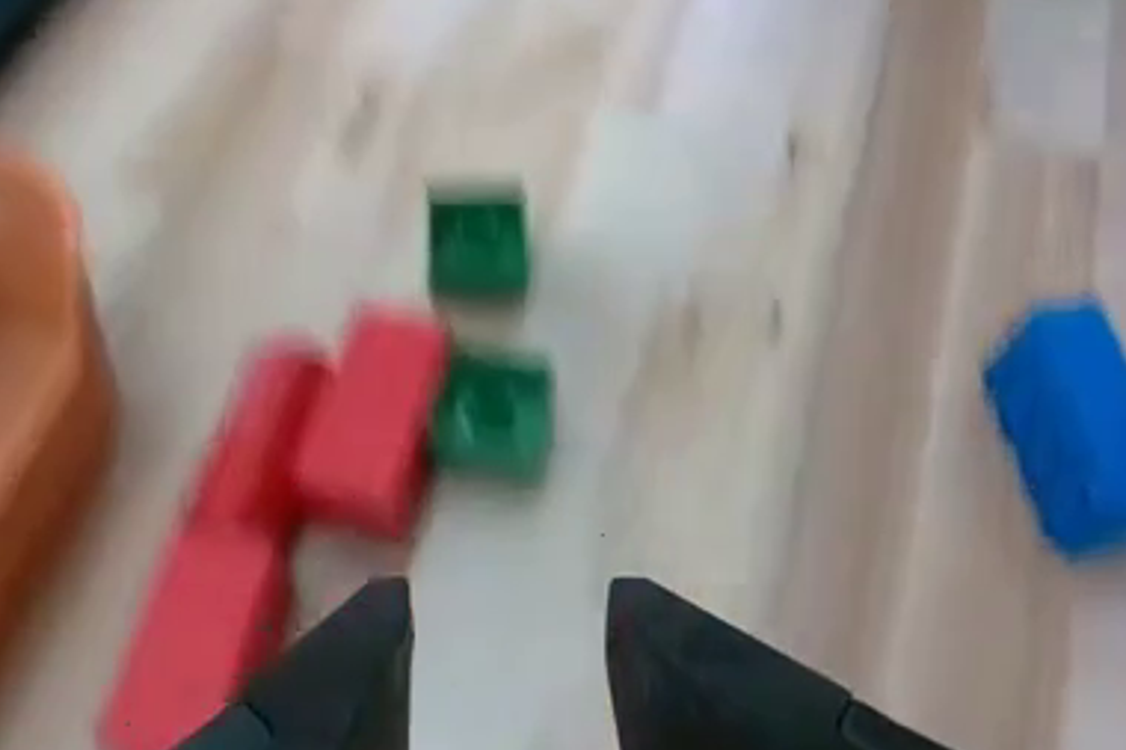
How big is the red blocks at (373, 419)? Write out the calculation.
Physical size ≈ 6.6 cm
Edges: (346, 527), (401, 309)
Apparent size = √((401 - 346)² + (527 - 309)²) = 225 px
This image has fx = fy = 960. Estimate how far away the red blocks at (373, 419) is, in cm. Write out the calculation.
Depth = focal length · physical size / apparent size = 960 · 6.6 / 225 = 28.2 cm
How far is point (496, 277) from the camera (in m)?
0.304
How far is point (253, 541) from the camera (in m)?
0.250
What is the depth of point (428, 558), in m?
0.277
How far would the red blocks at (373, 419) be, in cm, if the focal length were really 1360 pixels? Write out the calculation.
Depth = focal length · physical size / apparent size = 1360 · 6.6 / 225 = 39.9 cm
